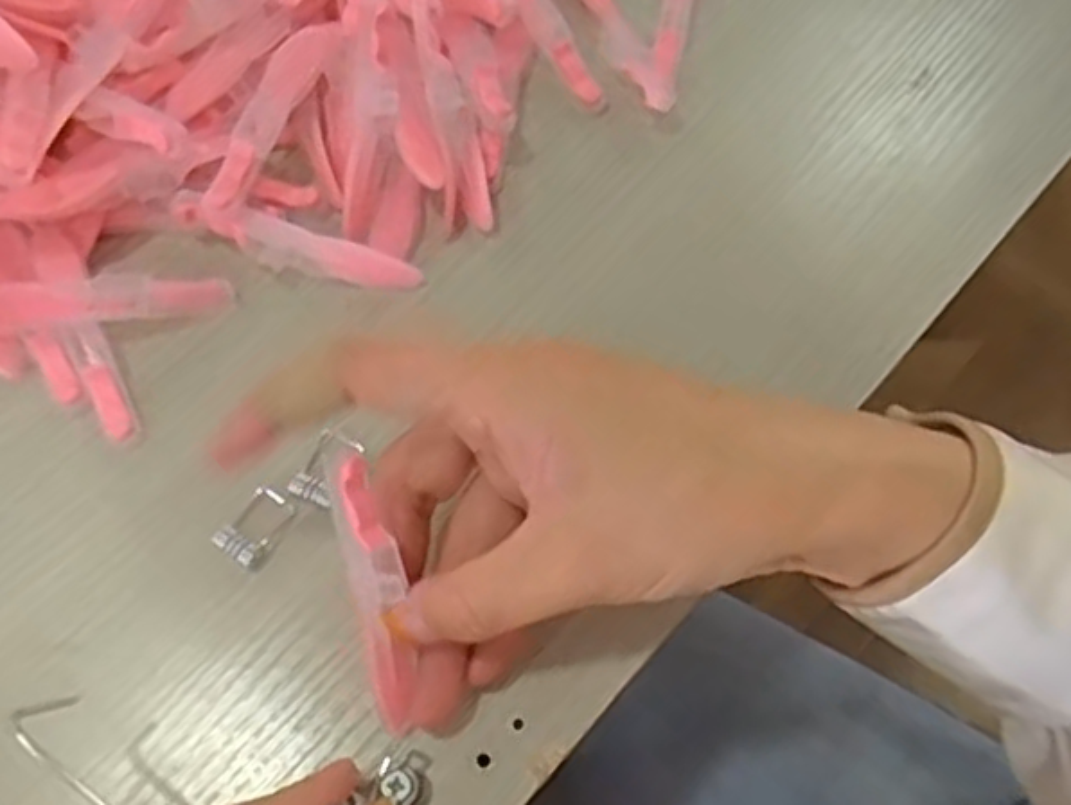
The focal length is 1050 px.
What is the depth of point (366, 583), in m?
0.264
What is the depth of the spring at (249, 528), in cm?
30.9
